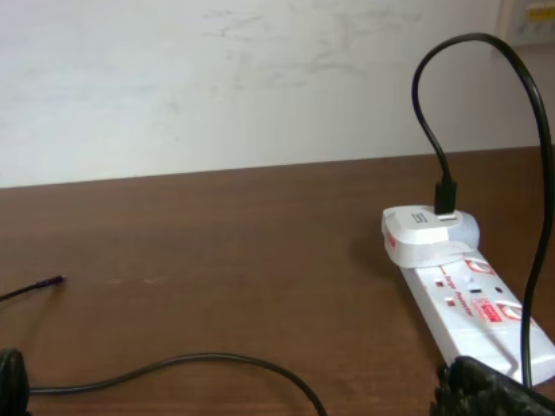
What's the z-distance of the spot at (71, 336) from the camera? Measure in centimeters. 34.0
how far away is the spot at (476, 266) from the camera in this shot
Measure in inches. 14.1
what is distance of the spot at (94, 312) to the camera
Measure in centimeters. 36.6
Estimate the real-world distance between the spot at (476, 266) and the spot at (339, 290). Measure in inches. 4.3
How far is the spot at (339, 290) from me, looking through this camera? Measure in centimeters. 38.1
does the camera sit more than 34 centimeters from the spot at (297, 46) Yes.
